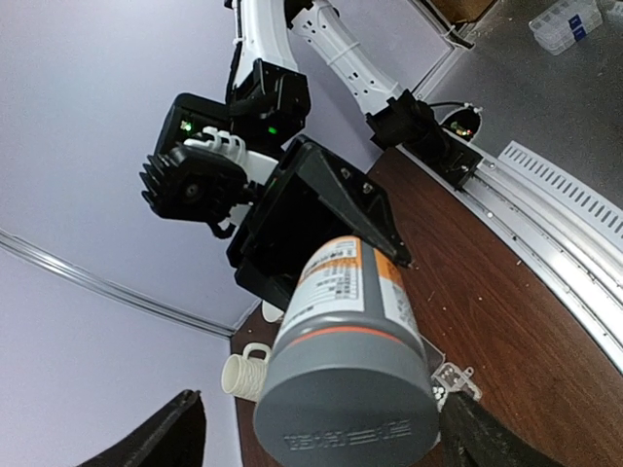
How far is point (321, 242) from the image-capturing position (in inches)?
8.84

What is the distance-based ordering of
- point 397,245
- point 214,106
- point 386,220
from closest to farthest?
point 397,245
point 386,220
point 214,106

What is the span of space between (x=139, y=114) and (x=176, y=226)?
288mm

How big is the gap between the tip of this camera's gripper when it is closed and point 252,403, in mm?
704

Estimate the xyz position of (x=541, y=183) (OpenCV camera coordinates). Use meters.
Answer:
(0.295, -0.080, 0.365)

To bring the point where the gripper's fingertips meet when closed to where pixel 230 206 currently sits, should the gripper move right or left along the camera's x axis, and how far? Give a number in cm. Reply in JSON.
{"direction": "left", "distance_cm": 5.2}

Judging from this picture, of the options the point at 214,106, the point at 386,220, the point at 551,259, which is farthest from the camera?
the point at 551,259

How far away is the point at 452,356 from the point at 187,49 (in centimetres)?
69.9

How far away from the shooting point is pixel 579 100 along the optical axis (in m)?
0.341

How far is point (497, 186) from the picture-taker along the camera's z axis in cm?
42.5

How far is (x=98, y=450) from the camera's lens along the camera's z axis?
468 millimetres

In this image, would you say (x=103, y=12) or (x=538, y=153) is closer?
(x=538, y=153)

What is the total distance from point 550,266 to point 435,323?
0.574 feet

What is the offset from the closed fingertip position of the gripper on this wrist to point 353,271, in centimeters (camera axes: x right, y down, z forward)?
(1.1, -4.3, 2.7)

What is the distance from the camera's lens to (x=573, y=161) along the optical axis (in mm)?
332

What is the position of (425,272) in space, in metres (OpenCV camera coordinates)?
(0.159, 0.044, 0.477)

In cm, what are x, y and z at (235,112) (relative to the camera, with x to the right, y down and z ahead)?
(-7.4, -11.3, 26.1)

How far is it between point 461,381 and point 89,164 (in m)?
0.826

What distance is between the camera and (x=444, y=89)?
1.978 ft

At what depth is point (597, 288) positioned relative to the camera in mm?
264

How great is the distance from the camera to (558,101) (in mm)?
373

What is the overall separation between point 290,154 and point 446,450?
0.181 m

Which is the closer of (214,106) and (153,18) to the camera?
(214,106)

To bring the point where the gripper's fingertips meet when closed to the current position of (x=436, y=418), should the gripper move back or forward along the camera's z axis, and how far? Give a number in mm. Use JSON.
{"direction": "back", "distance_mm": 18}

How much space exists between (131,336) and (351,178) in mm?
814

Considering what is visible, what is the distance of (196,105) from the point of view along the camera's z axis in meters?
0.240
